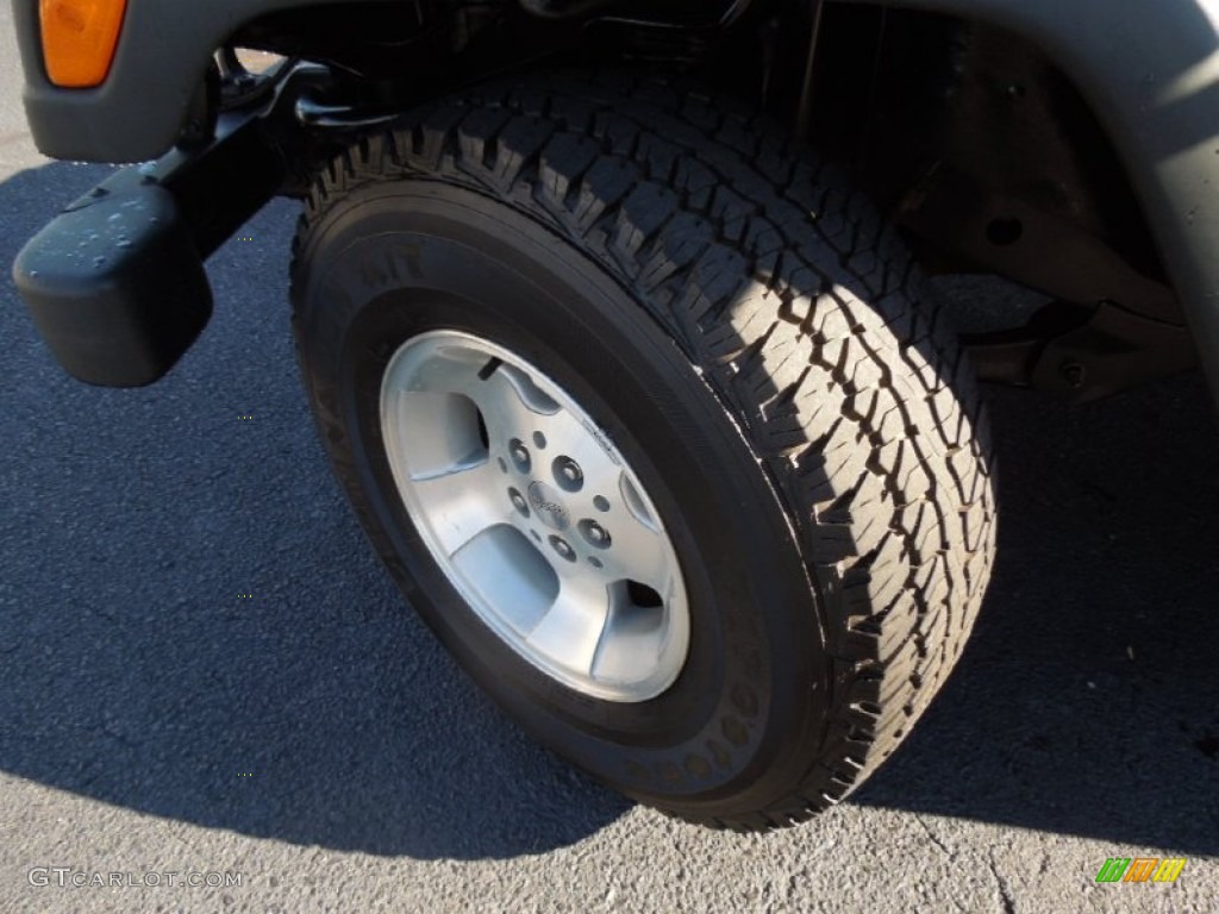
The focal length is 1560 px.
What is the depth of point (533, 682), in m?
1.751
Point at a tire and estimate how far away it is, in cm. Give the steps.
Location: (681, 399)
Edges: (413, 112), (895, 746)
Size in pixels = √((895 - 413)² + (746 - 112)²) = 796 px
Physical size ≈ 74.0 cm
Distance from the camera = focal length · physical size / size in pixels = 1560 · 74.0 / 796 = 145.0 cm
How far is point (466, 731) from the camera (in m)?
1.865
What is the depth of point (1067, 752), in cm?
178.8
